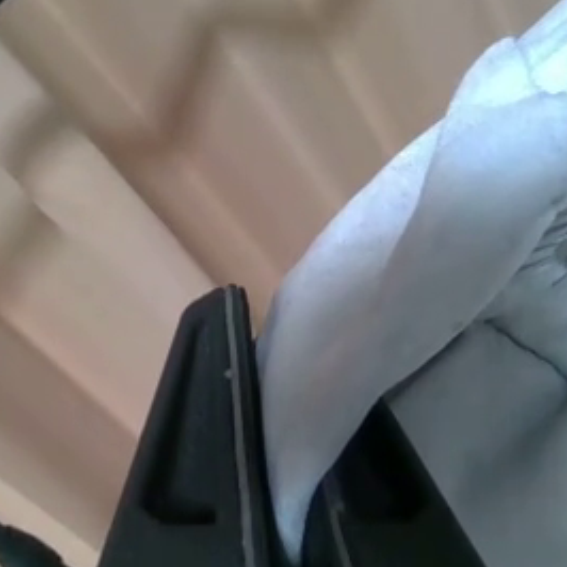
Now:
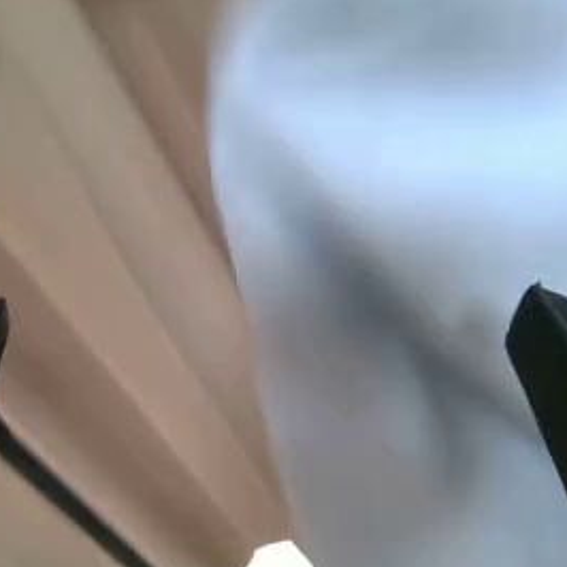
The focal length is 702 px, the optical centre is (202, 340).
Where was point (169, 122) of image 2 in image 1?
[235, 259]
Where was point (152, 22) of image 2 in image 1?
[208, 172]
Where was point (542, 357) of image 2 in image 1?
on the gripper
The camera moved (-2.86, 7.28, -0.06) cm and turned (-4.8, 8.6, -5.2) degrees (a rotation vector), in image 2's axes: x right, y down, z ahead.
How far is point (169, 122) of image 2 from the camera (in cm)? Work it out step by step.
Same point in image 1: (235, 259)
Lens distortion: small
Without the rotation = (235, 259) rotated by (4.8, -8.6, 5.2) degrees = (139, 197)
Disparity in y = 197 - 122 = 75 px
Pixels from centre = 197 - 340 = -143 px
Depth = (focal length * move down - pixels from centre * move ahead) / disparity = (702 * 7.28 - (-143) * (-0.06)) / 75 = (5110.56 - 8.58) / 75 = 5101.98 / 75 = 68.0 cm
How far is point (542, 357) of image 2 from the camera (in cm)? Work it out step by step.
Same point in image 1: it moves with the camera, so can't triangulate
Depth by eye ≈ 15.4 cm
